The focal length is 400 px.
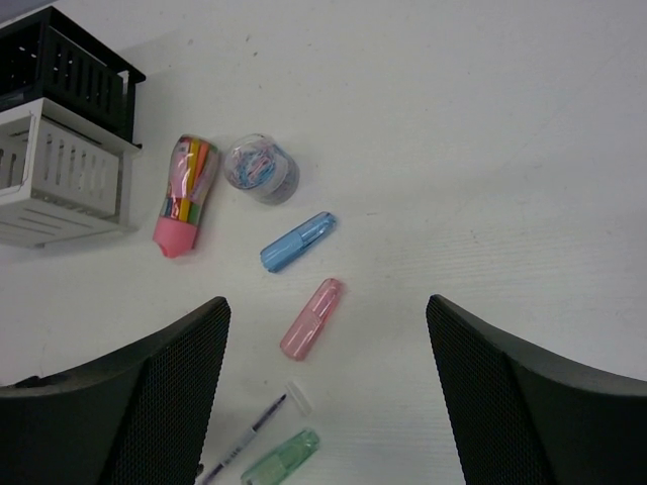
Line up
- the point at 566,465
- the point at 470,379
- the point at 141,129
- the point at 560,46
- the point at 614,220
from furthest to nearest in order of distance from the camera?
the point at 141,129
the point at 560,46
the point at 614,220
the point at 470,379
the point at 566,465

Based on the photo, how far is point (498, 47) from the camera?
0.37 metres

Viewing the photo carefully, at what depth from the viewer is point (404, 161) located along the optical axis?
1.250 ft

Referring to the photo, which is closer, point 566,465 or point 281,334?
point 566,465

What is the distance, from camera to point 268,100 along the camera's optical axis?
1.481 feet

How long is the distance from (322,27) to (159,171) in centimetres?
25.9

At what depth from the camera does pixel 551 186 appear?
0.33 m

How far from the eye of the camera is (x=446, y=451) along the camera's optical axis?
0.32 meters

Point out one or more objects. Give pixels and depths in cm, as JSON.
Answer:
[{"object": "organiser", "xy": [61, 171], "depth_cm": 40.4}, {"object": "pink capsule", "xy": [311, 318], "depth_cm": 37.2}]

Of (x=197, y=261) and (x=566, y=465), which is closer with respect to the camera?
(x=566, y=465)

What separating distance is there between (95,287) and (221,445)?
25.6 centimetres

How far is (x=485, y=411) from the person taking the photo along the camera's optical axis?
0.307 feet

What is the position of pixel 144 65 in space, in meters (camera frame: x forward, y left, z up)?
(0.536, 0.256, 0.250)

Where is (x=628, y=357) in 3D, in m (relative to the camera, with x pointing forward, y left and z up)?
(0.292, -0.220, -0.081)

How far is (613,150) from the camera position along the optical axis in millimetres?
321

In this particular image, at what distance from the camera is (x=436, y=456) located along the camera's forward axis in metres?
0.32

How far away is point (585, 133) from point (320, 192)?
0.787 ft

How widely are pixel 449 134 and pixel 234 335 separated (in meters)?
0.29
